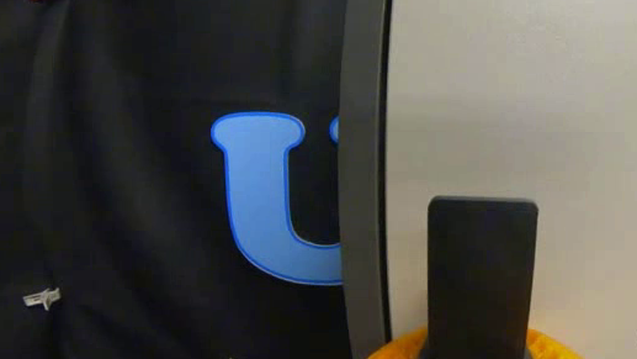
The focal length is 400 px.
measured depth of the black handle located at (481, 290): 4.1 inches
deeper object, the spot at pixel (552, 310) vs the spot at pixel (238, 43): The spot at pixel (238, 43)
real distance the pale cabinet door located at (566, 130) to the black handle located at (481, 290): 2.7 inches
